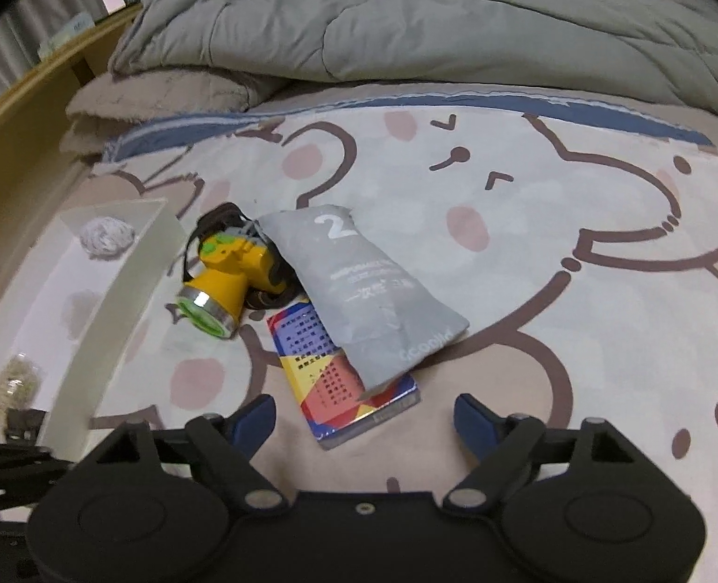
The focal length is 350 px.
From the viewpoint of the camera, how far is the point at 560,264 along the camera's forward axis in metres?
0.206

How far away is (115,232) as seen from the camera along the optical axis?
0.316 metres

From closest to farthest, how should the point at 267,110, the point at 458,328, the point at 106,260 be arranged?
the point at 458,328
the point at 106,260
the point at 267,110

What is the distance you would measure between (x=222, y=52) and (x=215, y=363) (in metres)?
0.489

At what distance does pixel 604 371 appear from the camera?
157 millimetres

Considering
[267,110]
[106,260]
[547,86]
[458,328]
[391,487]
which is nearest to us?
[391,487]

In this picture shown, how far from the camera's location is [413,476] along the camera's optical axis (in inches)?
6.05

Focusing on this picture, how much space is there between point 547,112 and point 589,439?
1.112 ft

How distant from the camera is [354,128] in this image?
1.042 ft

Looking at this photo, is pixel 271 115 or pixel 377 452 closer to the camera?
pixel 377 452

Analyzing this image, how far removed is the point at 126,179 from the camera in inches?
16.89

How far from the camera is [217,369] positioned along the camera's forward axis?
22.0 centimetres

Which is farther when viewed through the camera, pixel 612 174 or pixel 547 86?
pixel 547 86

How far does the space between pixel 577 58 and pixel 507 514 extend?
535 millimetres

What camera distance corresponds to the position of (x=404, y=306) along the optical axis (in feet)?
0.581

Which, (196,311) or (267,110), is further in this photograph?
(267,110)

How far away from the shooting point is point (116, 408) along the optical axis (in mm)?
220

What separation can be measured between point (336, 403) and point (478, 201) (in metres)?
0.183

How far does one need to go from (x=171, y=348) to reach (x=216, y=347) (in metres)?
0.047

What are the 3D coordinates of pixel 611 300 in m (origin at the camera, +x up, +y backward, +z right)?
(-0.003, -0.180, 0.161)

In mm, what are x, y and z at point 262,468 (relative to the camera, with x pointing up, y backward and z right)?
(-98, -173, -55)

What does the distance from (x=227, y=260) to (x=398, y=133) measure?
0.630 ft

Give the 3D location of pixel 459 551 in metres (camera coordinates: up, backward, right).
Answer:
(-0.040, -0.041, 0.015)
